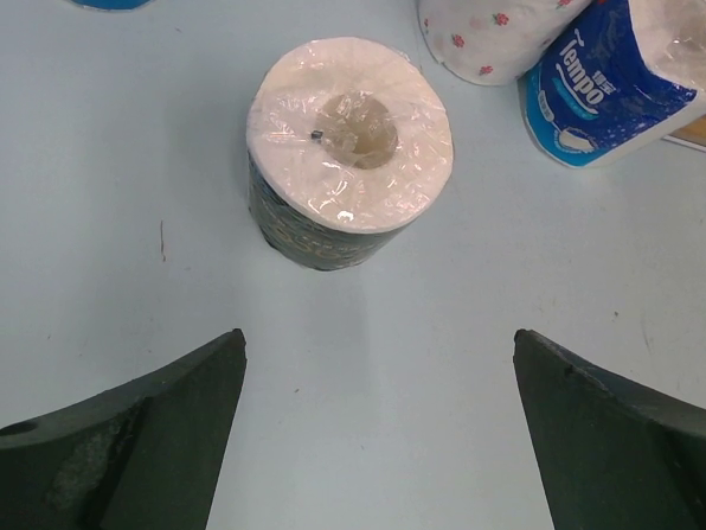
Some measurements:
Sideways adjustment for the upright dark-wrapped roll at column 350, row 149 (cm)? 1.3 to the left
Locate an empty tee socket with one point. not in frame
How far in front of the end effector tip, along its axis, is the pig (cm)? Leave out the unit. can't see any pig
